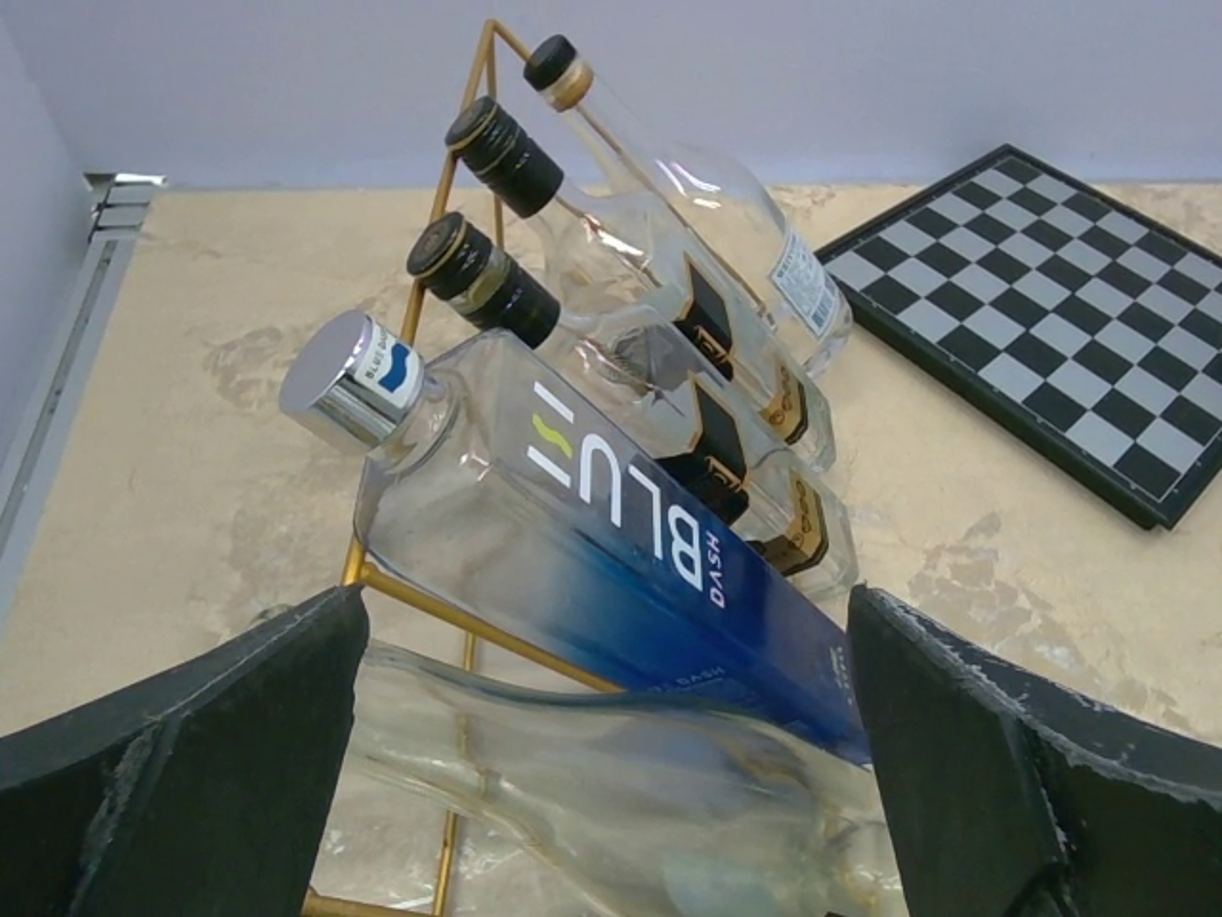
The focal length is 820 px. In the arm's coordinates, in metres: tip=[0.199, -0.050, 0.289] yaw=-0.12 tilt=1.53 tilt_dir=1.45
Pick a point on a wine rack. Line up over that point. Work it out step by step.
Wine rack: at (476, 616)
Where the gripper would land: (579, 915)
Offset right in the image ≈ -0.037 m
Offset up in the image ≈ 0.051 m
Image right, in the arm's axes = (cos(yaw), sin(yaw)) = (cos(-0.12), sin(-0.12)) = (0.993, -0.120)
Image up, in the arm's axes = (-sin(yaw), cos(yaw)) = (0.120, 0.993)
Move = offset right · image right + offset up · image up = -0.037 · (0.993, -0.120) + 0.051 · (0.120, 0.993) = (-0.031, 0.055) m
New position = tip + move = (0.199, -0.050) + (-0.031, 0.055) = (0.168, 0.005) m
Length of the move = √((-0.031)² + 0.055²) = 0.063 m
Already lined up (within 0.02 m)? 0.063 ≥ 0.02, so no
